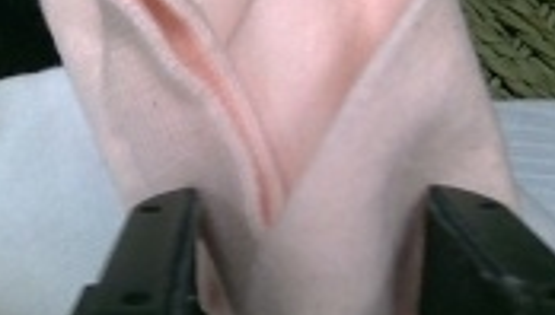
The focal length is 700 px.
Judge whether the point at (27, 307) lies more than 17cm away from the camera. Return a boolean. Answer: false
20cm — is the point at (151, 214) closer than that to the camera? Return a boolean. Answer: true
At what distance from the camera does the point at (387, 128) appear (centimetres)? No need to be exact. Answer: 9cm
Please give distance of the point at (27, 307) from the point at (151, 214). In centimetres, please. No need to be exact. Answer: 4cm
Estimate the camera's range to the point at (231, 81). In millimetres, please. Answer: 92mm
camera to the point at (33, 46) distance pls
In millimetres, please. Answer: 160mm
